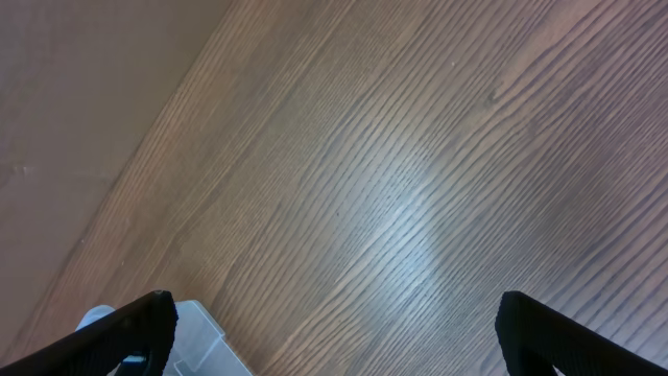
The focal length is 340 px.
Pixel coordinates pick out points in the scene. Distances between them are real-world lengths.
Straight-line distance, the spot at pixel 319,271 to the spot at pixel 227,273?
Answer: around 14 centimeters
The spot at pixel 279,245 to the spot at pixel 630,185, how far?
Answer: around 37 centimeters
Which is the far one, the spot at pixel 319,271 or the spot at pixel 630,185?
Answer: the spot at pixel 319,271
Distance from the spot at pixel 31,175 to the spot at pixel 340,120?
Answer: around 42 centimeters
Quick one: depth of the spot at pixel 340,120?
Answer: around 41 centimeters
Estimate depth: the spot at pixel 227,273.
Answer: around 45 centimeters
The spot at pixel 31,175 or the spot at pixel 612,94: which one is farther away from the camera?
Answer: the spot at pixel 31,175
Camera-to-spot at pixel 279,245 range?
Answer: around 43 centimeters
